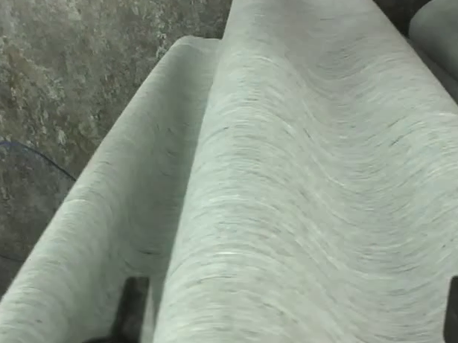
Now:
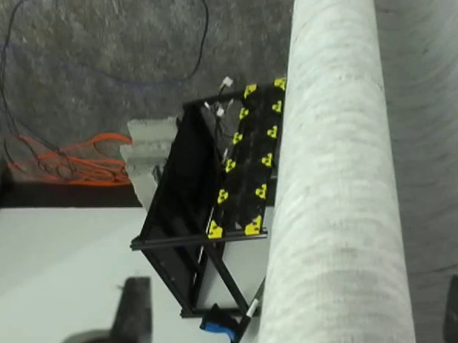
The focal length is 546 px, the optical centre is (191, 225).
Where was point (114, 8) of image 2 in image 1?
[2, 193]
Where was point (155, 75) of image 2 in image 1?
hidden
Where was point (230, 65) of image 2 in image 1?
hidden
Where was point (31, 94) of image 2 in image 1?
out of view
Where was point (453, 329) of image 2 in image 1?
on the gripper
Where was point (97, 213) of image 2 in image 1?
out of view
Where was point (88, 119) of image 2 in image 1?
out of view
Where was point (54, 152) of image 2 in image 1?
out of view
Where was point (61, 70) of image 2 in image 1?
out of view
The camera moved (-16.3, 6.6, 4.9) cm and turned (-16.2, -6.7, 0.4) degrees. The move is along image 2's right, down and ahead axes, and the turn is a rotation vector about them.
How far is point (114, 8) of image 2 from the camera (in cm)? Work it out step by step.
Same point in image 1: (2, 193)
Lens distortion: small
With the camera's turn undone = (2, 193) rotated by (16.2, 6.7, -0.4) degrees = (62, 36)
Shift in x = 62 - 114 = -52 px
Pixels from centre = 62 - 191 = -129 px
Depth = (focal length · move right - pixels from centre · move ahead) / shift = (546 · (-16.3) - (-129) · 4.9) / (-52) = (-8899.8 - (-632.1)) / (-52) = -8267.7 / (-52) = 159.0 cm
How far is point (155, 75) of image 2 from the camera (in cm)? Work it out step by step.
Same point in image 1: hidden, so can't triangulate
Estimated depth ≈ 174.9 cm
